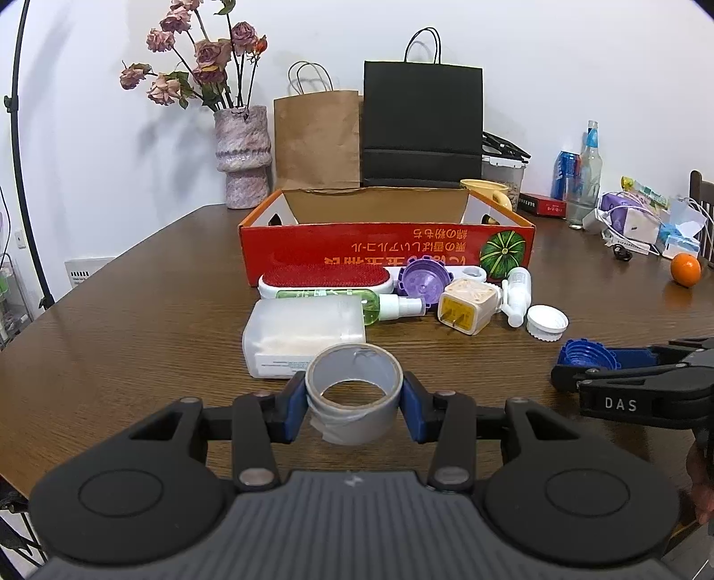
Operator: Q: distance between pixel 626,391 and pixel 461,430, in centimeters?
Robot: roughly 12.7 centimeters
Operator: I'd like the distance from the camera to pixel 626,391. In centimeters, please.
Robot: roughly 12.8 centimeters
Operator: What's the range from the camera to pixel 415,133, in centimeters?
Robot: roughly 62.8 centimeters
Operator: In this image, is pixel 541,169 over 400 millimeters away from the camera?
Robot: yep
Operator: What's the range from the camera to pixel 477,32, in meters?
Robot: roughly 0.579 meters
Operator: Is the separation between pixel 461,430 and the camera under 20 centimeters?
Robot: yep
